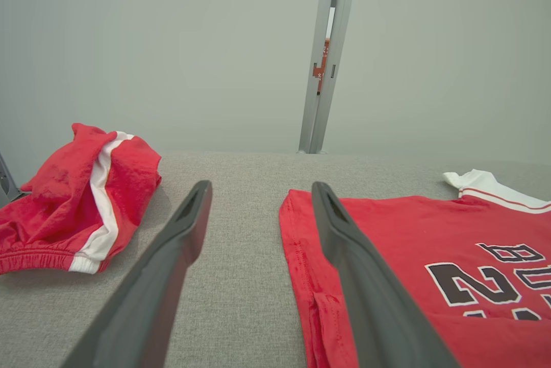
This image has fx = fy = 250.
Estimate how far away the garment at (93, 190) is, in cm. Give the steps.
Real size ≈ 16.3 cm
Endpoints: (24, 269), (140, 139)
Apparent size = √((140 - 24)² + (269 - 139)²) = 174 px
Depth = focal length · real size / apparent size = 250 · 16.3 / 174 = 23.4 cm
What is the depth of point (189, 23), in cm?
61.1
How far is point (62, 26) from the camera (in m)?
0.59
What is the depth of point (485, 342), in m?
0.18
